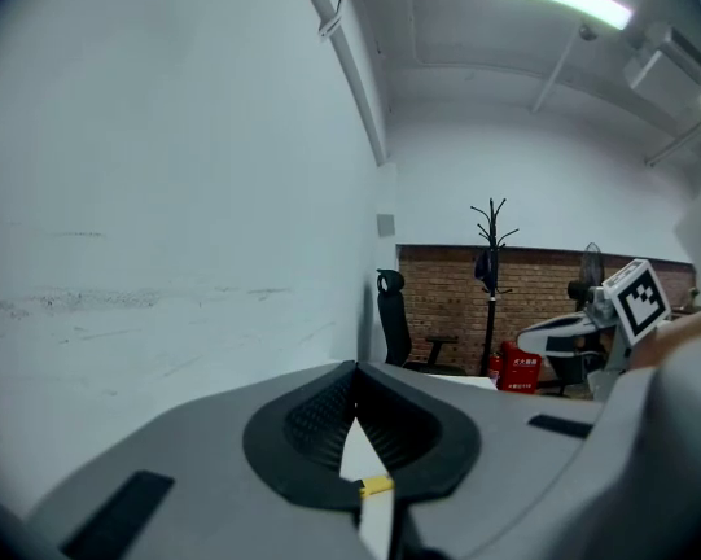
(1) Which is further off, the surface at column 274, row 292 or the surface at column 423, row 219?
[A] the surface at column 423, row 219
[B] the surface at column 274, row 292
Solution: A
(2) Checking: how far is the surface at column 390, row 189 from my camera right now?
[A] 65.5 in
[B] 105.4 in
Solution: A
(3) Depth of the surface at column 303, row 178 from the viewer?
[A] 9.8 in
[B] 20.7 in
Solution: B
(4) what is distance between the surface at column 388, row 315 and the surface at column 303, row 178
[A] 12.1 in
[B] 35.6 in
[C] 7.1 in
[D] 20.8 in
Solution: B
